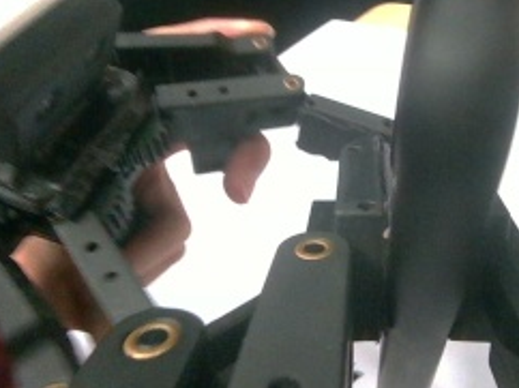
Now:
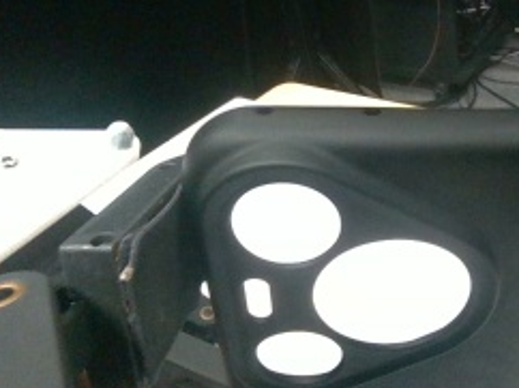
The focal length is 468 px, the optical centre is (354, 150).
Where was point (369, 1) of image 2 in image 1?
out of view
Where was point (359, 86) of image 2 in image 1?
hidden
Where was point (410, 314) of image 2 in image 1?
hidden
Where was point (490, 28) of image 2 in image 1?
out of view
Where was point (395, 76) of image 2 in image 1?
hidden
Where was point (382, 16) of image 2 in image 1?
out of view
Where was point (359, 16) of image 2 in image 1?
out of view
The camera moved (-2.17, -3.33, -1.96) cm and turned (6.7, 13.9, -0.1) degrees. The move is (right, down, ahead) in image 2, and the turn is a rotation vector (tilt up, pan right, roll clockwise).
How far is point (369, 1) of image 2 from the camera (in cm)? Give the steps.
Same point in image 1: out of view, so can't triangulate
Depth ≈ 154.2 cm
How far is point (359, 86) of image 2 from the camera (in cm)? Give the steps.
Same point in image 1: hidden, so can't triangulate
Depth ≈ 169.7 cm
